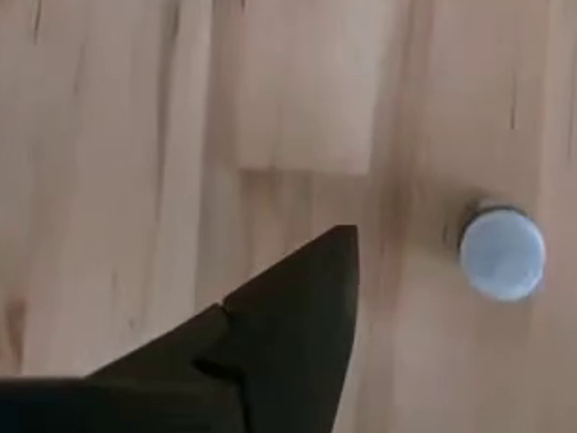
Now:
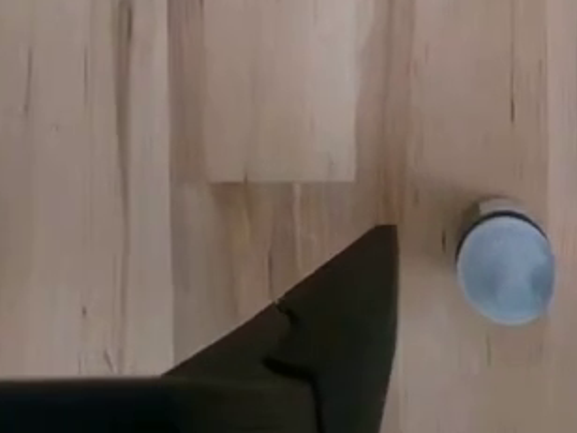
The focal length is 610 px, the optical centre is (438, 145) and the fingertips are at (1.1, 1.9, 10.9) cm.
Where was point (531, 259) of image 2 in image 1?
[526, 249]
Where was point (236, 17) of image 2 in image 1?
[273, 22]
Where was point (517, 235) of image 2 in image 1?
[515, 227]
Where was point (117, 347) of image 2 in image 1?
[141, 313]
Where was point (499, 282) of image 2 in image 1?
[496, 268]
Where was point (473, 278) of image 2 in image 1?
[473, 264]
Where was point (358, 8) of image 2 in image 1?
[382, 22]
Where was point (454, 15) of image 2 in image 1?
[466, 34]
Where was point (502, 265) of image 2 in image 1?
[500, 253]
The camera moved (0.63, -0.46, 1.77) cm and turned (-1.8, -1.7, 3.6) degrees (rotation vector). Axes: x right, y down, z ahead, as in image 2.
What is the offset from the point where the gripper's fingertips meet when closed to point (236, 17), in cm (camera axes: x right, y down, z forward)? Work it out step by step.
Same point in image 1: (273, 22)
Lens distortion: small
With the camera's turn undone = (273, 22) rotated by (1.8, 1.7, -3.6) degrees = (283, 13)
Disparity in x = 283 - 236 = 47 px
Pixels from centre = 283 - 438 = -155 px
Depth = (focal length * move right - pixels from centre * move ahead) / disparity = (610 * 0.63 - (-155) * 1.77) / 47 = (384.3 - (-274.35)) / 47 = 658.65 / 47 = 14.0 cm
Right of the camera = (x - centre x) * depth / focal length = (236 - 438) * 14.0 / 610 = -4.6 cm
Down from the camera = (y - centre y) * depth / focal length = (17 - 145) * 14.0 / 610 = -2.9 cm
Offset = (right, down, depth) - fingertips = (-4.6, -2.9, 14.0) - (1.1, 1.9, 10.9) = (-5.7, -4.8, 3.1) cm
Between the fingers? no
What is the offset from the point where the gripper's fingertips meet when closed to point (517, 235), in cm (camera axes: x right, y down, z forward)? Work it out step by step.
Same point in image 1: (515, 227)
Lens distortion: small
With the camera's turn undone = (515, 227) rotated by (1.8, 1.7, -3.6) degrees = (538, 202)
Disparity in y = 202 - 235 = -33 px
Pixels from centre = 202 - 145 = 57 px
Depth = (focal length * move down - pixels from centre * move ahead) / disparity = (610 * (-0.46) - 57 * 1.77) / (-33) = (-280.6 - 100.89) / (-33) = -381.49 / (-33) = 11.6 cm
Right of the camera = (x - centre x) * depth / focal length = (517 - 438) * 11.6 / 610 = 1.5 cm
Down from the camera = (y - centre y) * depth / focal length = (235 - 145) * 11.6 / 610 = 1.7 cm
Offset = (right, down, depth) - fingertips = (1.5, 1.7, 11.6) - (1.1, 1.9, 10.9) = (0.4, -0.2, 0.7) cm
Between the fingers? maybe
